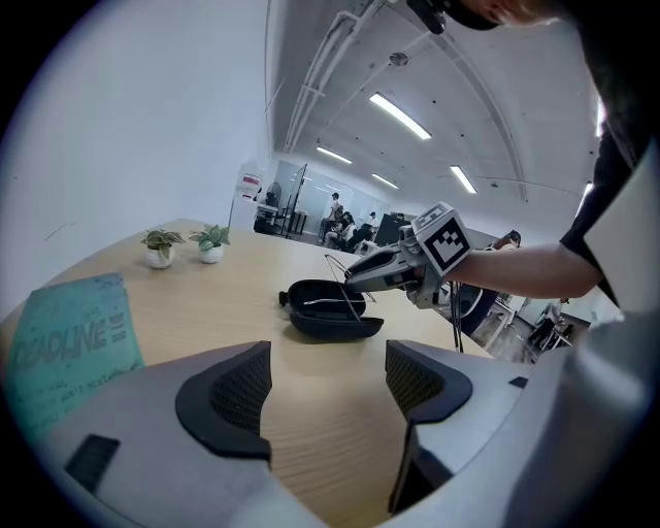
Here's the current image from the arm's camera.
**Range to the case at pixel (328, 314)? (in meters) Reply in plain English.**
0.28 metres, roughly.

